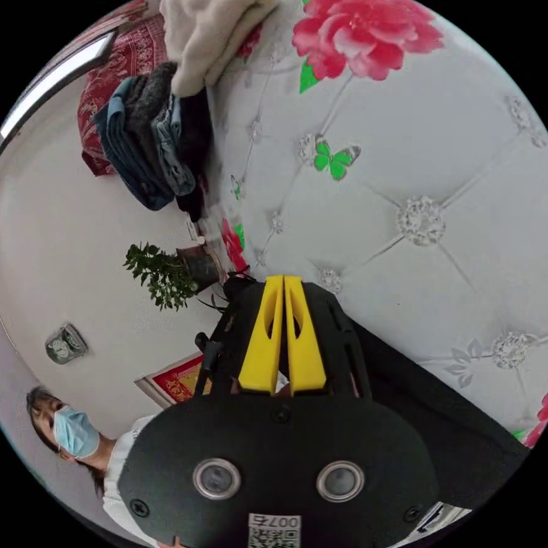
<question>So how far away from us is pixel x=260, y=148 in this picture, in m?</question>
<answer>0.20 meters or so.</answer>
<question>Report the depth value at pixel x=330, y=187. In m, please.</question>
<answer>Roughly 0.14 meters from the viewpoint.</answer>
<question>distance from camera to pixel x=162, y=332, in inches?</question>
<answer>I'd say 41 inches.</answer>
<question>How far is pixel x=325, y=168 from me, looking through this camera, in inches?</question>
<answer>It's 5 inches away.</answer>
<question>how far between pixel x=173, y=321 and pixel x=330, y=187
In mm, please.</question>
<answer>roughly 1281 millimeters</answer>
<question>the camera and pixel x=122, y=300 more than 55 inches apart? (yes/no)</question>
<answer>no</answer>
